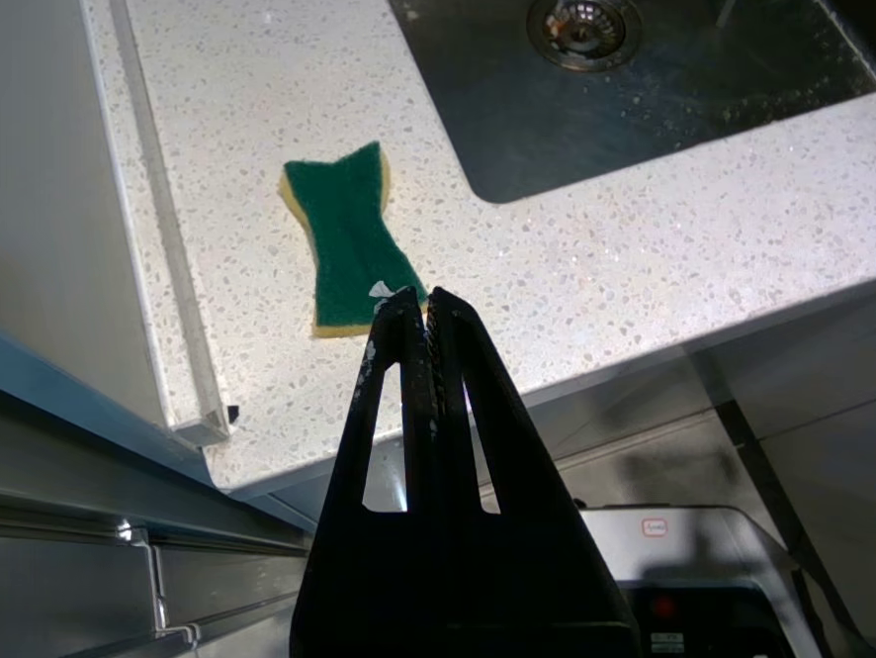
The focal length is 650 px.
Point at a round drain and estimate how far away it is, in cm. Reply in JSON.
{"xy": [580, 20], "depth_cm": 66.7}
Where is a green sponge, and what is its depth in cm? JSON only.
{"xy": [330, 191], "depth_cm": 34.0}
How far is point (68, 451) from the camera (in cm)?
23.7
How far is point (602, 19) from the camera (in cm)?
66.7
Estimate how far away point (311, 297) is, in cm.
32.7
